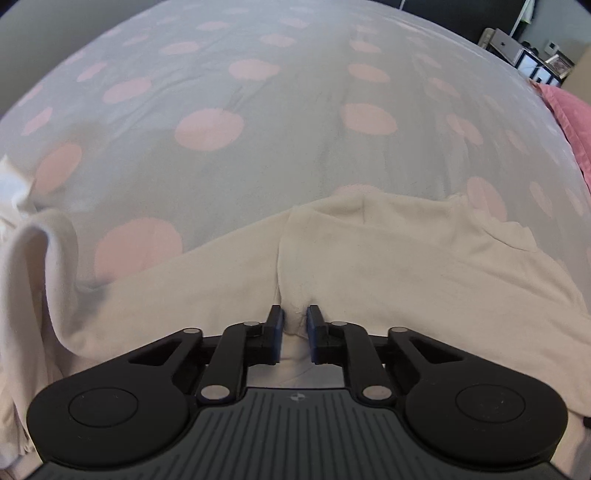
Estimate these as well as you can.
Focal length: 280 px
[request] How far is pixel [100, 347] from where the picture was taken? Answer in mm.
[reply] 136 mm
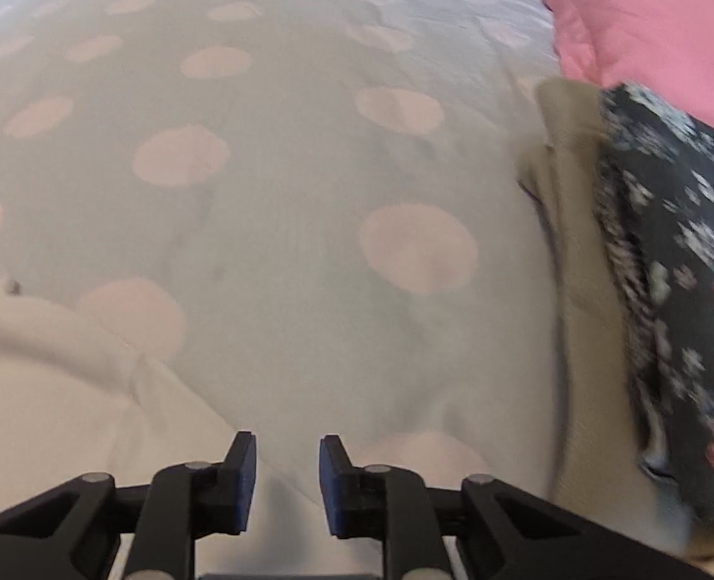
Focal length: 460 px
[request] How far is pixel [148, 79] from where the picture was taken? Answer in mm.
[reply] 396 mm
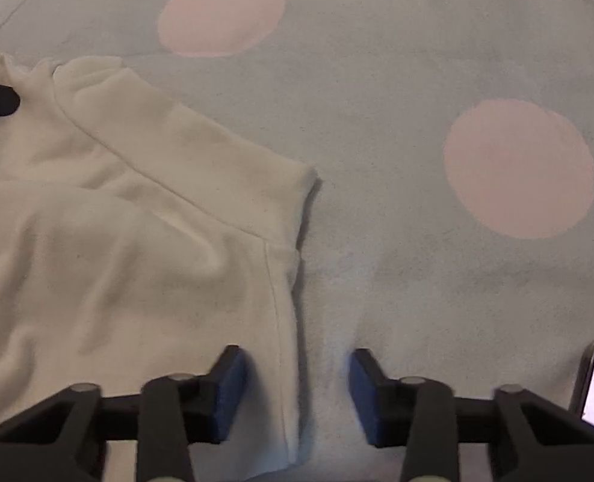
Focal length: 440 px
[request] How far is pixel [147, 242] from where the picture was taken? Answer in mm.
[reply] 168 mm
